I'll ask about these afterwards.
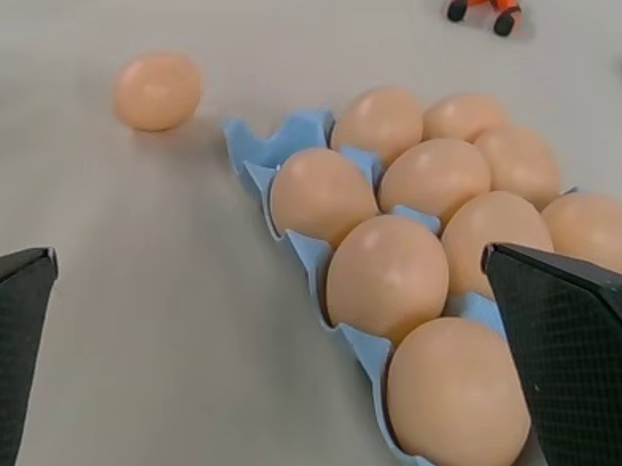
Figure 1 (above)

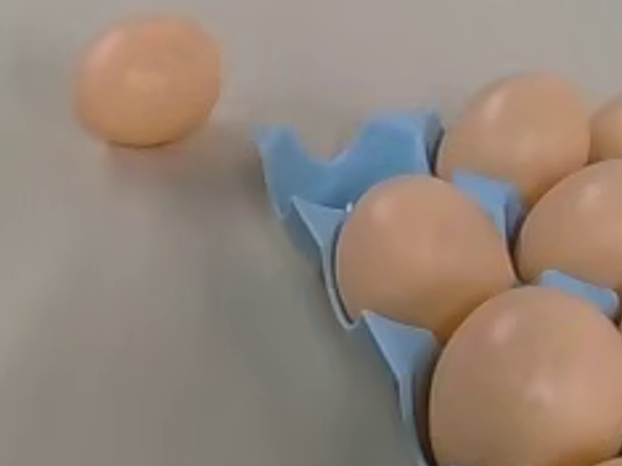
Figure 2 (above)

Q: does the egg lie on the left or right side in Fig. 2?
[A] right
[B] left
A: B
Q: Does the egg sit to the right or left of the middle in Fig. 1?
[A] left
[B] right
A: A
